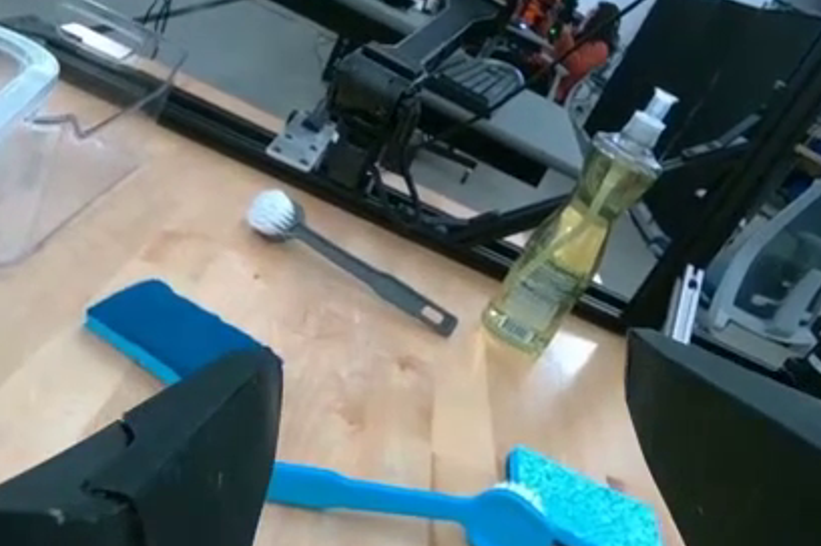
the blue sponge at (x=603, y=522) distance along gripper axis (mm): 221
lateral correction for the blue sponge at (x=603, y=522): right
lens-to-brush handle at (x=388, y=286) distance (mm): 550
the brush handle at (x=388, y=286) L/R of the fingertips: left
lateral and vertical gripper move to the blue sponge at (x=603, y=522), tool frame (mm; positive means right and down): [123, 246]
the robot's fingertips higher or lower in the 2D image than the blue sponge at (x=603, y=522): higher
